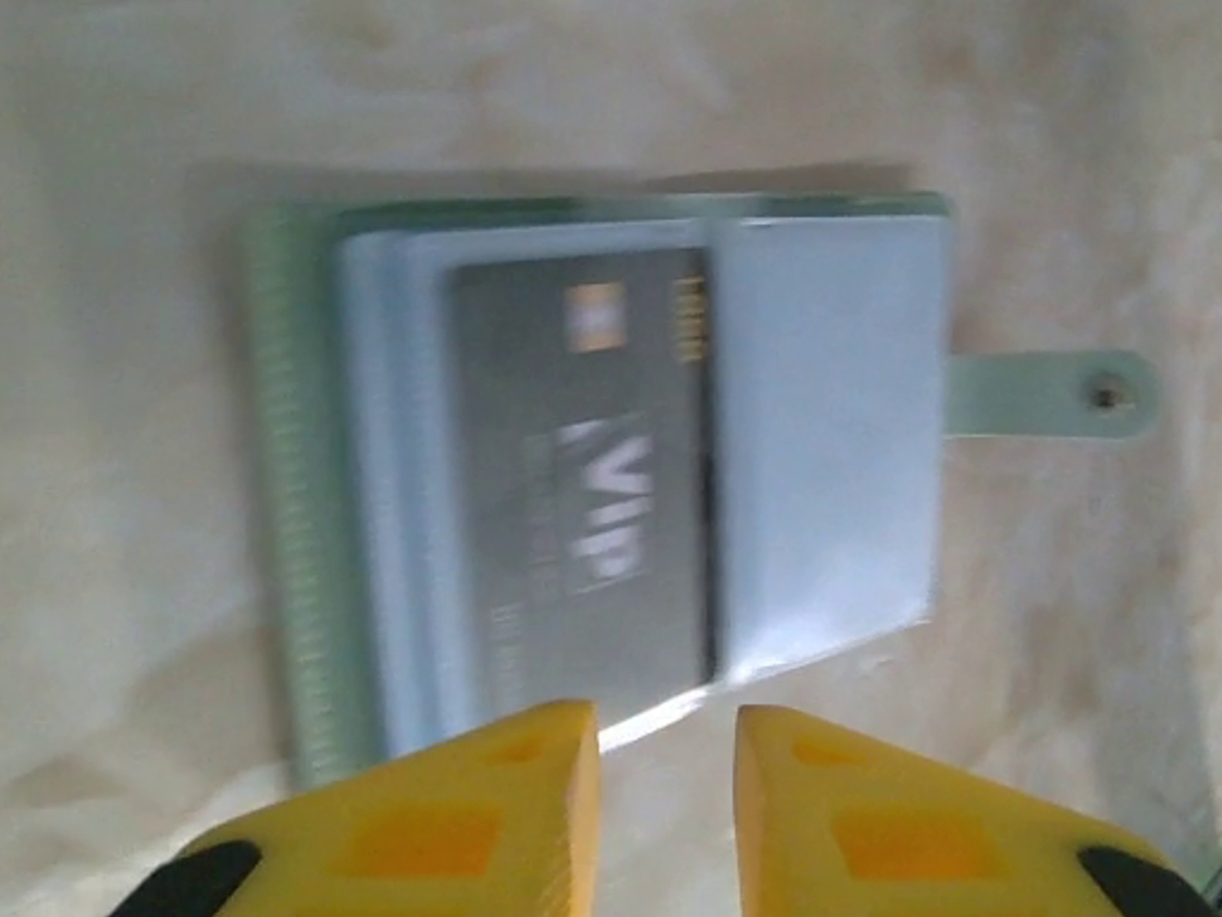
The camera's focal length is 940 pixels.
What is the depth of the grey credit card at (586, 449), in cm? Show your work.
True size ~ 8.2 cm
Edges: (574, 257), (603, 717)
Apparent size = sqrt((603 - 574)**2 + (717 - 257)**2) = 461 px
Depth = focal length * true size / apparent size = 940 * 8.2 / 461 = 16.7 cm
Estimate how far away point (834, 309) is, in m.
0.19
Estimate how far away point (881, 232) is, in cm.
19.8
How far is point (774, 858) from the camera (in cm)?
6.7
